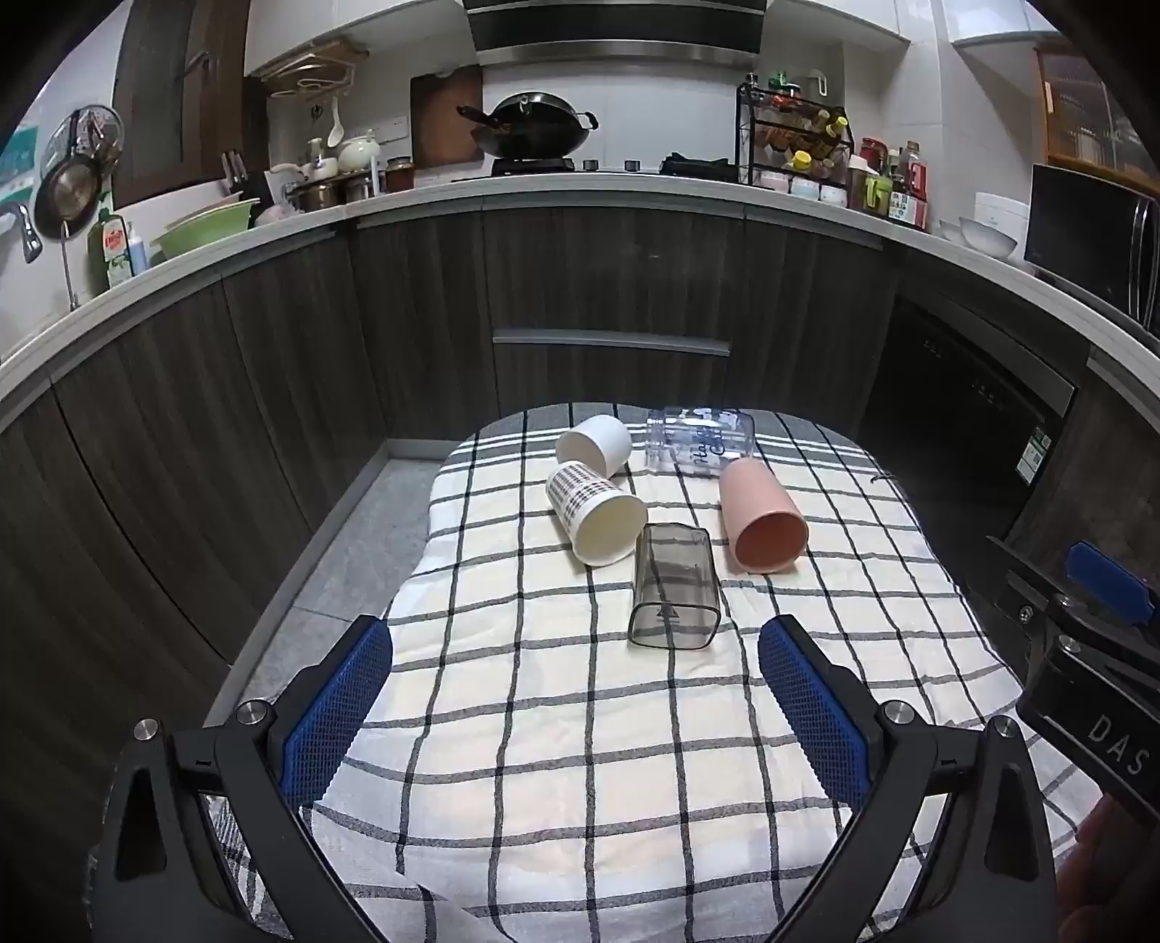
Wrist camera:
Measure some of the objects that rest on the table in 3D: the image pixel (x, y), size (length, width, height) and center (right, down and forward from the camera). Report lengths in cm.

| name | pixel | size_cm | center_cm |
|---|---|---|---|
| small white cup | [603, 523] | [8.7, 7.0, 6.8] | [1.1, 3.6, 41.2] |

